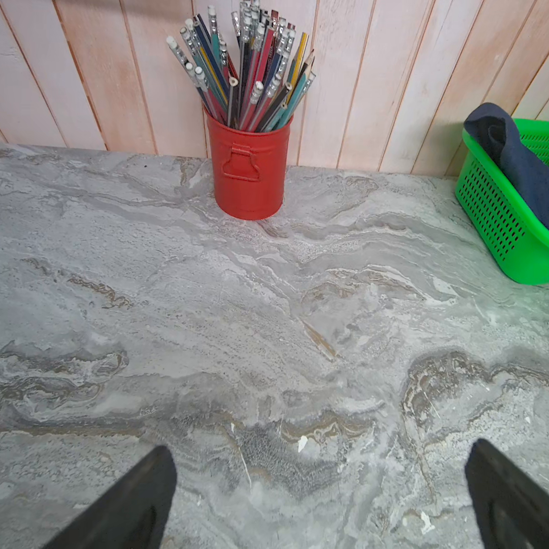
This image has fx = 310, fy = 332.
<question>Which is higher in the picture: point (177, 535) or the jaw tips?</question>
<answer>In the picture, the jaw tips appear higher than point (177, 535).</answer>
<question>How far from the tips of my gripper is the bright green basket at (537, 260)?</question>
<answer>About 401 millimeters from the bright green basket at (537, 260).</answer>
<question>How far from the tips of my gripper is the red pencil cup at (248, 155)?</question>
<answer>About 298 millimeters from the red pencil cup at (248, 155).</answer>
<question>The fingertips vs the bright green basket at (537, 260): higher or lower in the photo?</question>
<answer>The fingertips are lower in the photo.</answer>
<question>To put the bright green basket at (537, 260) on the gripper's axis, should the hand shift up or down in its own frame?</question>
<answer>For pointing at the bright green basket at (537, 260), the required vertical shift in the end effector's frame is down.</answer>
